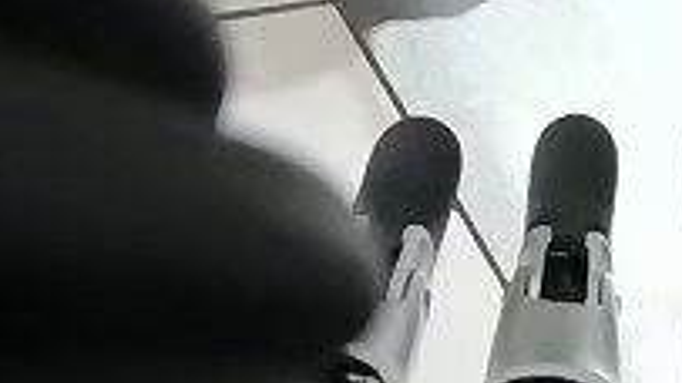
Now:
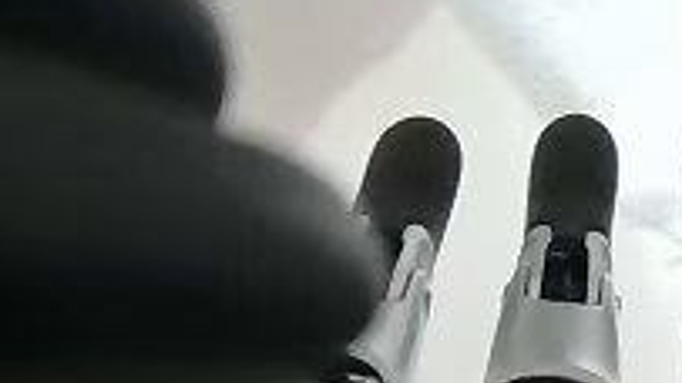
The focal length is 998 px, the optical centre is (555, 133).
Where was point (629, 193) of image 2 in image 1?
hidden
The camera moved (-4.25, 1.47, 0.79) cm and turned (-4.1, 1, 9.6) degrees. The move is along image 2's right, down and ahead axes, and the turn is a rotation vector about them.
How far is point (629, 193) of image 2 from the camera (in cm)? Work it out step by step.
Same point in image 1: hidden, so can't triangulate
Estimated depth ≈ 57.9 cm
